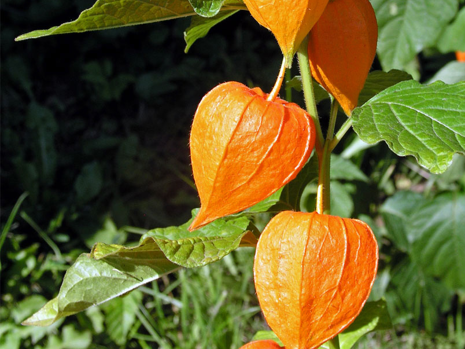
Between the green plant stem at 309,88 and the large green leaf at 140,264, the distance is 9 centimeters.
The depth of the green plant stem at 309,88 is 37 centimeters.
